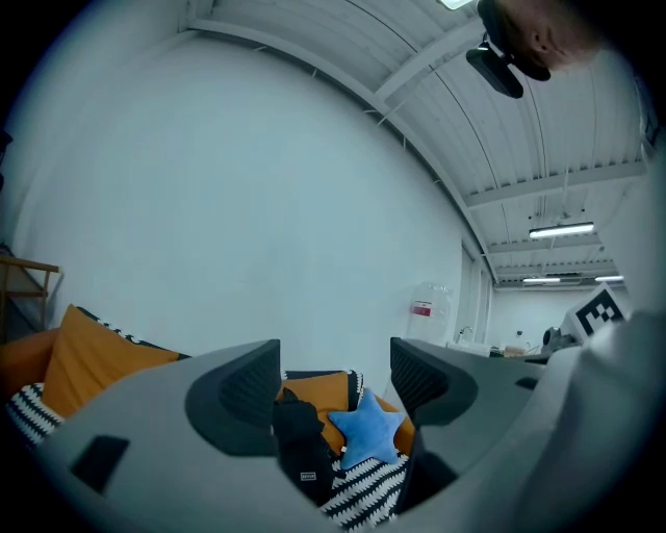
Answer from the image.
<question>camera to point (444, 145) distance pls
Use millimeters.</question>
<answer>It's 1308 mm away.</answer>
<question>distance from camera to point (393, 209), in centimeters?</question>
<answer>115.1 cm, roughly.</answer>
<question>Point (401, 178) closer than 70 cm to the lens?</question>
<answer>no</answer>
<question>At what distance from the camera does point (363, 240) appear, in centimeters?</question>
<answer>About 95.4 cm.</answer>
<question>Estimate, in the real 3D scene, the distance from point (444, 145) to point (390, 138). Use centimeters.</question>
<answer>They're about 69.3 cm apart.</answer>
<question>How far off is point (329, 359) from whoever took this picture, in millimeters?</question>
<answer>Roughly 765 mm from the viewpoint.</answer>
